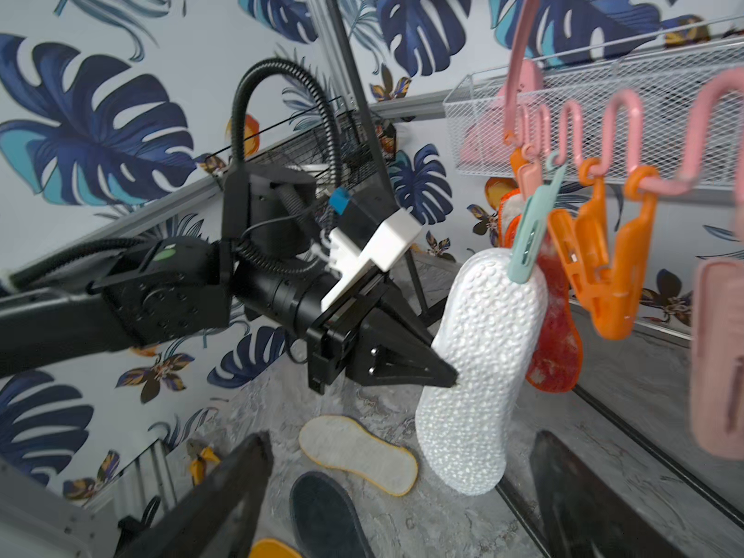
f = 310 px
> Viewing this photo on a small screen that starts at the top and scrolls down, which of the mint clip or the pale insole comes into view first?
the mint clip
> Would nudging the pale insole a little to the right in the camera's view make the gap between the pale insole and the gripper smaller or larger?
larger
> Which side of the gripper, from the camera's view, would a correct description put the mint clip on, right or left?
right
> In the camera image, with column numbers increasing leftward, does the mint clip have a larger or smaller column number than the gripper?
smaller
